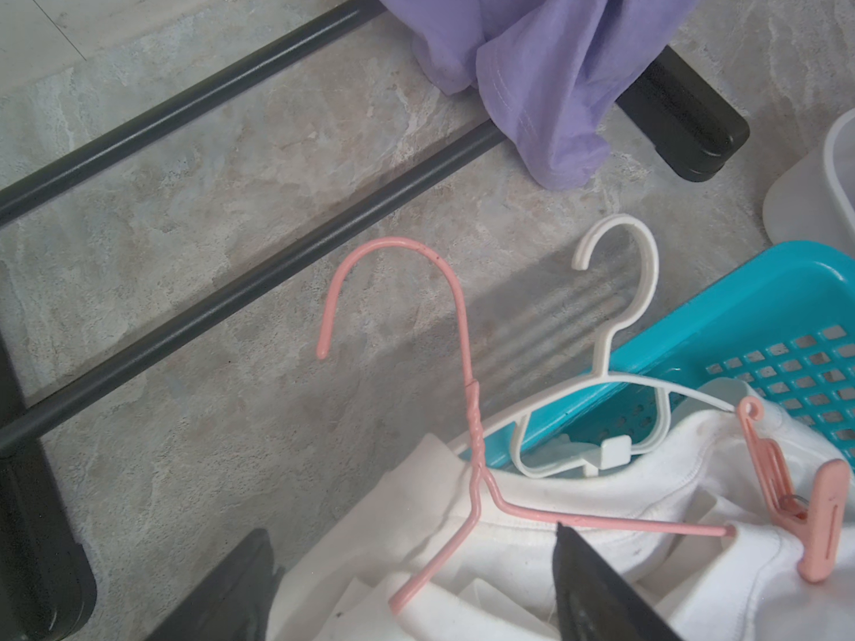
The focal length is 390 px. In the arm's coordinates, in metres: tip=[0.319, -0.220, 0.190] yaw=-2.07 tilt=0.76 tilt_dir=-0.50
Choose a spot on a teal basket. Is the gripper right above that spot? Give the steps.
Teal basket: pixel (797, 325)
Where the gripper would land: (415, 504)
Gap right in the image ≈ 0.211 m
Gap up in the image ≈ 0.077 m
Image right, in the arm's axes = (cos(yaw), sin(yaw)) = (cos(-2.07), sin(-2.07)) = (-0.479, -0.878)
Image up, in the arm's axes = (-sin(yaw), cos(yaw)) = (0.878, -0.479)
Move = gap right * image right + gap up * image up = 0.211 * (-0.479, -0.878) + 0.077 * (0.878, -0.479) = (-0.033, -0.222) m
Goal = tip + move = (0.319, -0.220) + (-0.033, -0.222) = (0.286, -0.442) m
Length of the move = sqrt((-0.033)^2 + (-0.222)^2) = 0.224 m
Lined up (within 0.02 m)? 0.224 >= 0.02, so no
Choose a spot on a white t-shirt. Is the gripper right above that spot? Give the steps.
White t-shirt: pixel (728, 592)
Where the gripper would land: (415, 504)
Gap right in the image ≈ 0.140 m
Gap up in the image ≈ -0.040 m
Image right, in the arm's axes = (cos(yaw), sin(yaw)) = (cos(-2.07), sin(-2.07)) = (-0.479, -0.878)
Image up, in the arm's axes = (-sin(yaw), cos(yaw)) = (0.878, -0.479)
Move = gap right * image right + gap up * image up = 0.140 * (-0.479, -0.878) + (-0.040) * (0.878, -0.479) = (-0.102, -0.104) m
Goal = tip + move = (0.319, -0.220) + (-0.102, -0.104) = (0.217, -0.324) m
Length of the move = sqrt((-0.102)^2 + (-0.104)^2) = 0.146 m
Lined up (within 0.02 m)? 0.146 >= 0.02, so no
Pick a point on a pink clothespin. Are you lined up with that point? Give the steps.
Pink clothespin: pixel (813, 522)
Where the gripper would land: (415, 504)
Gap right in the image ≈ 0.173 m
Gap up in the image ≈ -0.010 m
Image right, in the arm's axes = (cos(yaw), sin(yaw)) = (cos(-2.07), sin(-2.07)) = (-0.479, -0.878)
Image up, in the arm's axes = (-sin(yaw), cos(yaw)) = (0.878, -0.479)
Move = gap right * image right + gap up * image up = 0.173 * (-0.479, -0.878) + (-0.010) * (0.878, -0.479) = (-0.092, -0.147) m
Goal = tip + move = (0.319, -0.220) + (-0.092, -0.147) = (0.227, -0.367) m
Length of the move = sqrt((-0.092)^2 + (-0.147)^2) = 0.173 m
Lined up (within 0.02 m)? 0.173 >= 0.02, so no
